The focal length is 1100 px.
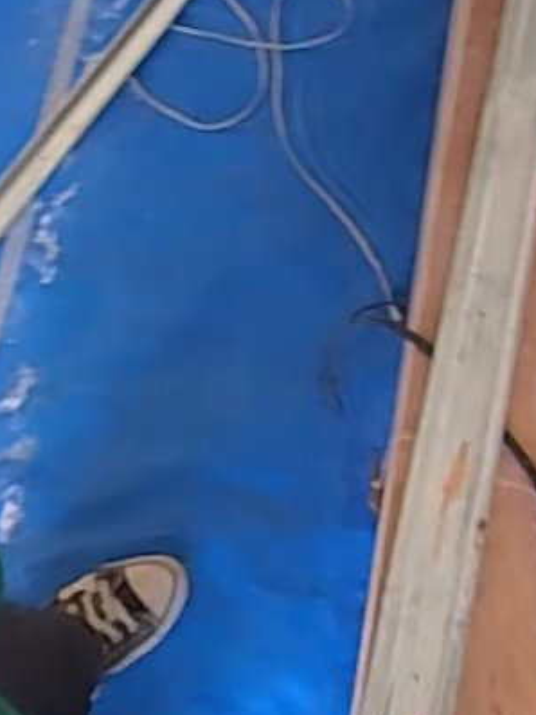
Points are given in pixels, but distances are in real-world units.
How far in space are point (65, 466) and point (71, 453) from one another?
0.016m

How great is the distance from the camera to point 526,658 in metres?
0.651

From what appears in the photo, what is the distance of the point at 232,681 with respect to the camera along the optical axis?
1335 mm

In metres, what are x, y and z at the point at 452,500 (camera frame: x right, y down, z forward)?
(0.109, 0.083, 0.660)

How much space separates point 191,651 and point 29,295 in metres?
0.492

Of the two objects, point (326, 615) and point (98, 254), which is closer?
point (326, 615)

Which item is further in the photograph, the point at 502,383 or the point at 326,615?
the point at 326,615

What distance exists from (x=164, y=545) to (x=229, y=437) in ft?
0.479

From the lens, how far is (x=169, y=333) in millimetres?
1465

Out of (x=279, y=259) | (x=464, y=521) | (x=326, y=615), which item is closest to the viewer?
(x=464, y=521)

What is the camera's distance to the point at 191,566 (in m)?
1.372

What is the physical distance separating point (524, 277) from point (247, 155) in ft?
2.946

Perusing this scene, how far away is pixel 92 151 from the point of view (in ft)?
5.046

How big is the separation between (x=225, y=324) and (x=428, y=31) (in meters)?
0.536

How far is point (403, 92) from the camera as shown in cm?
158.5

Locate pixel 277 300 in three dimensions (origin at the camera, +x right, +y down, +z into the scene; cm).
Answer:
(1.4, -7.6, 147.3)

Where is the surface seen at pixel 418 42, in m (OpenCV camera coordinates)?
(0.220, -0.465, 1.574)

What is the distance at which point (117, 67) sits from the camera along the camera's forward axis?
1.578 meters

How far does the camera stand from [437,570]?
0.650 meters

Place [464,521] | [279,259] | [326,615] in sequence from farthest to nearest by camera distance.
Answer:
1. [279,259]
2. [326,615]
3. [464,521]

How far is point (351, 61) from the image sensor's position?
1.593 meters

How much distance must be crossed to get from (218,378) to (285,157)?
1.087 feet

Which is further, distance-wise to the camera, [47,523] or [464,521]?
[47,523]
